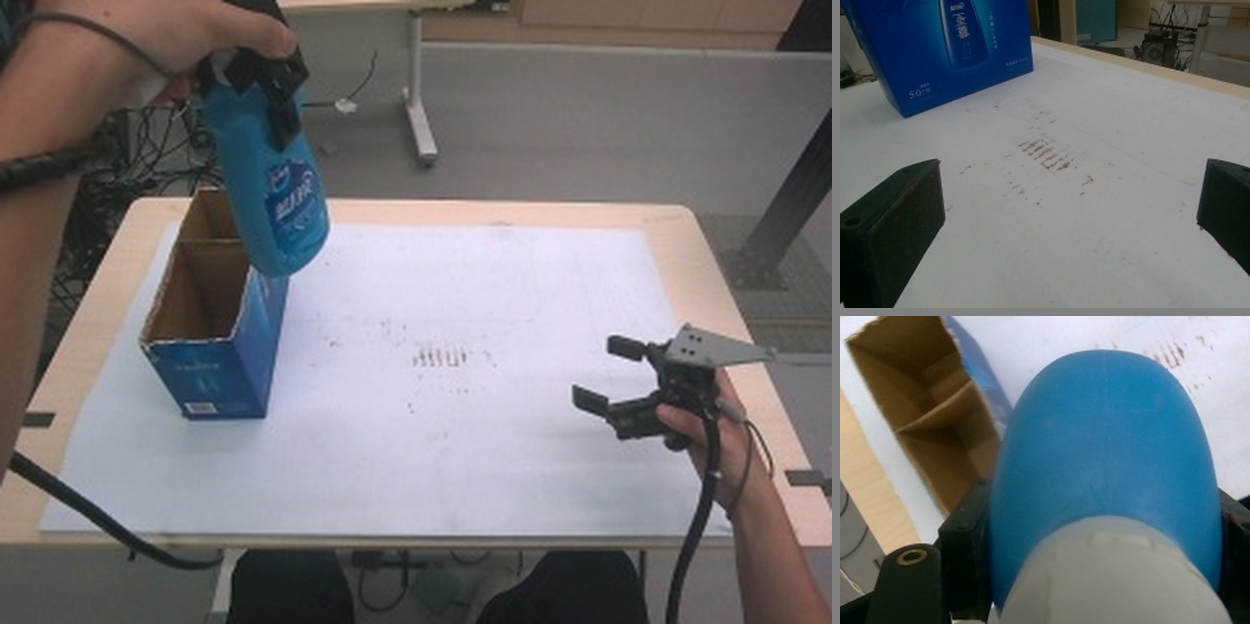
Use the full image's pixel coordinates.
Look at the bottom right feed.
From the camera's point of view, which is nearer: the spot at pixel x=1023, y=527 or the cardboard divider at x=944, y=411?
The spot at pixel x=1023, y=527.
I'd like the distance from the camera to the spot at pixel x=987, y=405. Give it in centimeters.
31.3 centimeters.
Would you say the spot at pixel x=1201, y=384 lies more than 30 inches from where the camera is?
No.
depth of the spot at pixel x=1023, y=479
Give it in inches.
3.1 inches.
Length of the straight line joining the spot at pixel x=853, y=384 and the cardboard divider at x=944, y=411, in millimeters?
260 millimeters.
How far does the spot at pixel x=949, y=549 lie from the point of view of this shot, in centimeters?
7.6 centimeters.
